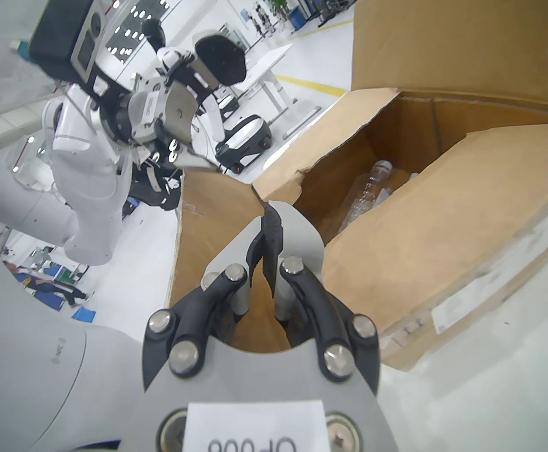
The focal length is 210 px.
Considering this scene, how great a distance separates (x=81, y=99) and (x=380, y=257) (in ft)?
1.216

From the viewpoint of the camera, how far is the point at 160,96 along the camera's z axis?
0.199 metres

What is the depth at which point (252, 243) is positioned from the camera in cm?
10.5

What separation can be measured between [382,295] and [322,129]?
25.8cm

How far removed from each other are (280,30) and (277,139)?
5022 mm

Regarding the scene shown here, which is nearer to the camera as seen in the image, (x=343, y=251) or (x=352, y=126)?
(x=343, y=251)

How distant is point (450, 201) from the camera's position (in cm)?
13.8

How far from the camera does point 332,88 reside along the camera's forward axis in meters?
2.149

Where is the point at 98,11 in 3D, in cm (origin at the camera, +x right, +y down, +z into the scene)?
(-13.2, -16.6, 14.5)

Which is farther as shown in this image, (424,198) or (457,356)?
(457,356)

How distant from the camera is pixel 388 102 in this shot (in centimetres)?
24.1

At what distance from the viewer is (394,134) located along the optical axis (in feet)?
0.967

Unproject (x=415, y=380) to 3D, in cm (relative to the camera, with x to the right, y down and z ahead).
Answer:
(16.6, 17.7, 20.7)

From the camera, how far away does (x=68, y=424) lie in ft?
0.817

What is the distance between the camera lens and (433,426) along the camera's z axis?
176 millimetres

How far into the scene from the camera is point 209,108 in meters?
2.032

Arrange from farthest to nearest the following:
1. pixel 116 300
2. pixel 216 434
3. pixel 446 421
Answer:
pixel 116 300, pixel 446 421, pixel 216 434

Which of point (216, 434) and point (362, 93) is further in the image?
point (362, 93)

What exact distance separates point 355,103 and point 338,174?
10.7 cm

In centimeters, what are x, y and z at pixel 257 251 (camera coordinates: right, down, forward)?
(-0.4, 1.7, 10.7)

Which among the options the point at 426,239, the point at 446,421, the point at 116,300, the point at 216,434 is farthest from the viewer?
the point at 116,300

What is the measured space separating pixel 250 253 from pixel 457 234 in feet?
0.443

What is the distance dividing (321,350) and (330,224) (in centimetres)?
33.8
